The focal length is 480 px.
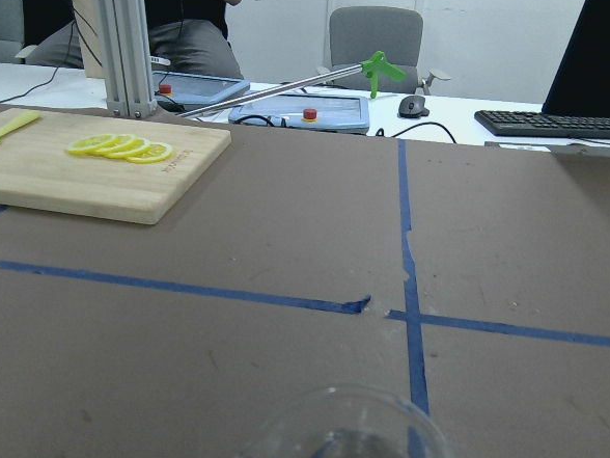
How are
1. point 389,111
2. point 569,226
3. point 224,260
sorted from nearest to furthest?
point 224,260, point 569,226, point 389,111

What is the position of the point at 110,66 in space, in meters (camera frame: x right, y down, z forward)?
(-0.273, -0.227, 0.672)

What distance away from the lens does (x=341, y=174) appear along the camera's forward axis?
1.906 ft

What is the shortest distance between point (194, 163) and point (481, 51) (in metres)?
2.26

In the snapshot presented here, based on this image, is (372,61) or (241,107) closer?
(241,107)

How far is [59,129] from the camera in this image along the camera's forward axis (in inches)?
24.44

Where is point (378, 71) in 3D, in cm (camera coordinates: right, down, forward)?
(18.9, -40.7, 124.1)

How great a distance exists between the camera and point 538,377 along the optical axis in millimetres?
313

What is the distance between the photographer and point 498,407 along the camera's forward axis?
290 mm

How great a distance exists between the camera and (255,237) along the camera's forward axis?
0.45 m

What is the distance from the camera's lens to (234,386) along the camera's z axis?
295 mm

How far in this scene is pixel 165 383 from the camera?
11.55 inches

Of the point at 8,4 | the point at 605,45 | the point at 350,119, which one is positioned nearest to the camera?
the point at 605,45

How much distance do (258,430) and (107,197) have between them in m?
0.29

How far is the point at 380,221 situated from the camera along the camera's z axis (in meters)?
0.48

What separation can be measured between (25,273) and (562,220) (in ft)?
1.68

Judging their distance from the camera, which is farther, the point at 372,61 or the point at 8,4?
the point at 8,4

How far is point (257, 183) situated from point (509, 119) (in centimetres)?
79.5

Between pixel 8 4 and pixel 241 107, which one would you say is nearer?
pixel 241 107

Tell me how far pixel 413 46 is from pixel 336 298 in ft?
7.11

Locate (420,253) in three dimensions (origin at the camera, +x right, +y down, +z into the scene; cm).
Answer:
(10.5, 2.3, 43.6)

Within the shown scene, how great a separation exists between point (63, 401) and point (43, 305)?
0.325 ft

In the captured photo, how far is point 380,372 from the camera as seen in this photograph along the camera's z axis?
1.019ft
